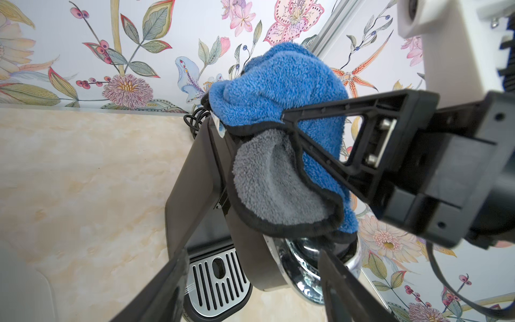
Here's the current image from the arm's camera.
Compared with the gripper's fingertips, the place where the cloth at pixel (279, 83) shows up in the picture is higher.
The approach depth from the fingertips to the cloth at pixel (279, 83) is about 7.1 cm.
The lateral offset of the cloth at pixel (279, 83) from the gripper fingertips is 1.7 cm to the right.
